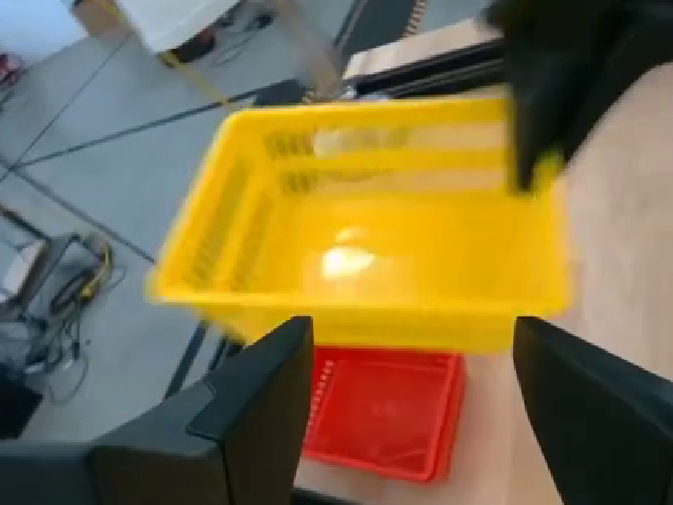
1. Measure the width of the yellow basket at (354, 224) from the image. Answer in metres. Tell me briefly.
Somewhere near 0.157 m.
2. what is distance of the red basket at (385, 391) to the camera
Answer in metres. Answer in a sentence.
I'd estimate 0.426 m.
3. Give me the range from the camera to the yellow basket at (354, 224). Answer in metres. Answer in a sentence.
It's roughly 0.275 m from the lens.
